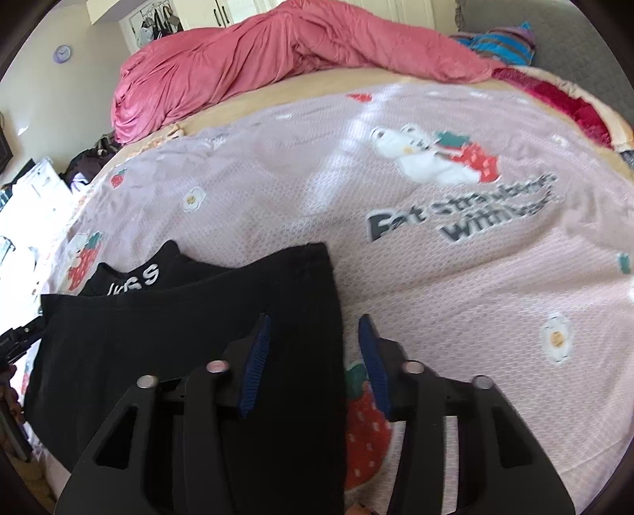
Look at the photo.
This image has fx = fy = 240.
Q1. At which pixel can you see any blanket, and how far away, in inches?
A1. (455, 277), 6 inches

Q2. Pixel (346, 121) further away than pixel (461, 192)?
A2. Yes.

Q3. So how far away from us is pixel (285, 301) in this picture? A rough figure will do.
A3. 6 inches.

